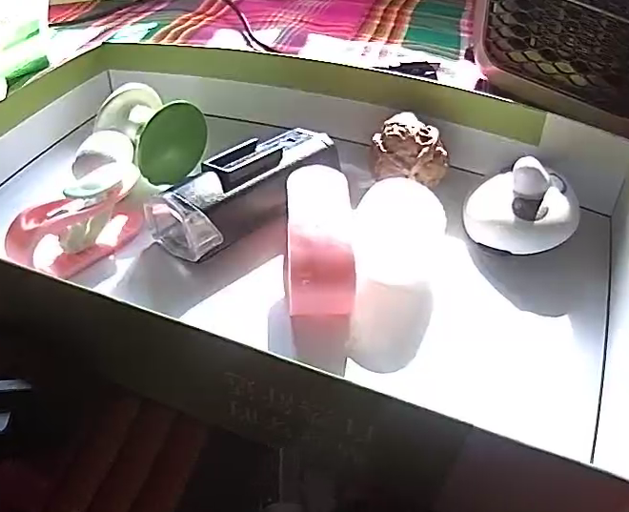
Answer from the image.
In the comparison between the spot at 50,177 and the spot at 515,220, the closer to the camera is the spot at 515,220.
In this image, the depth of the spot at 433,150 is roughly 7.8 in.
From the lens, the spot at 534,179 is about 7.2 in away.
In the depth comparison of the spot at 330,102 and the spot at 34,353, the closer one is the spot at 34,353.
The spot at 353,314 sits 6.6 in from the camera.
